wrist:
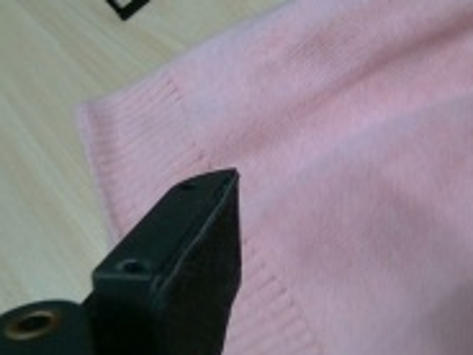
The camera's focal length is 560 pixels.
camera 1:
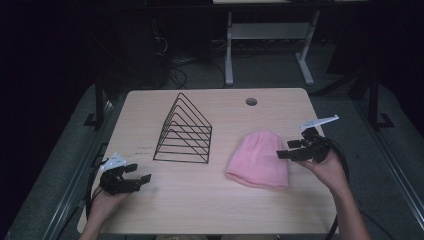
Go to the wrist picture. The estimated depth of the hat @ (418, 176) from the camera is 168 millimeters.
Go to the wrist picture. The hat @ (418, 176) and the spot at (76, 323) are 123 millimeters apart.
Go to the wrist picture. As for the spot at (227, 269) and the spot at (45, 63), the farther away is the spot at (45, 63).
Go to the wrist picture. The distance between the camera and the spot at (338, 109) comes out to 200 millimeters.
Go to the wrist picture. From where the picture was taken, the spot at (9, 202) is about 289 millimeters away.
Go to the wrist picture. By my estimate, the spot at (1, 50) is 344 millimeters from the camera.
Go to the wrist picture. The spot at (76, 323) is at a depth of 71 millimeters.
